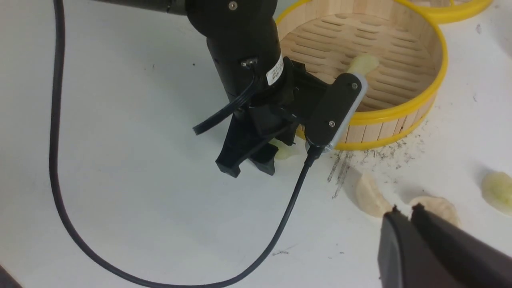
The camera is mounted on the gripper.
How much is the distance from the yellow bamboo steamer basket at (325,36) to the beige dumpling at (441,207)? 10.9 inches
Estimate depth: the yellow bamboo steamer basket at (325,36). 20.1 inches
